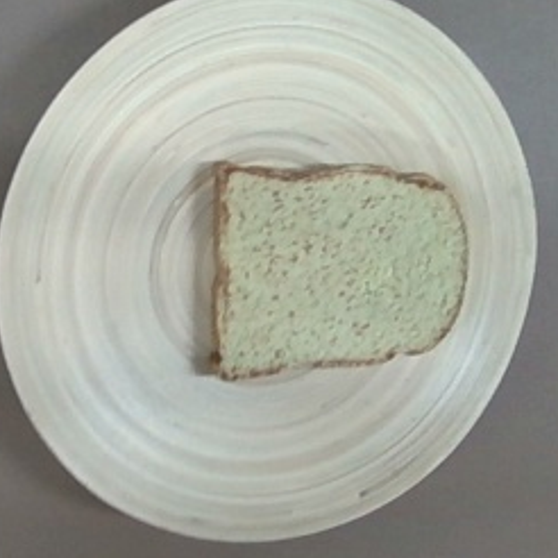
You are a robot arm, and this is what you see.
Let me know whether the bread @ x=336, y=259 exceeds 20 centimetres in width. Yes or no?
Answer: no
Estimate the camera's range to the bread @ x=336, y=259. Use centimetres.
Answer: Somewhere near 48.5 centimetres.
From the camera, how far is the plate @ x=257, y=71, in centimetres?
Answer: The camera is 45.4 centimetres from the plate @ x=257, y=71.
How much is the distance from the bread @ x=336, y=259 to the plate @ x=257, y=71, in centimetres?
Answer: About 10.9 centimetres apart.
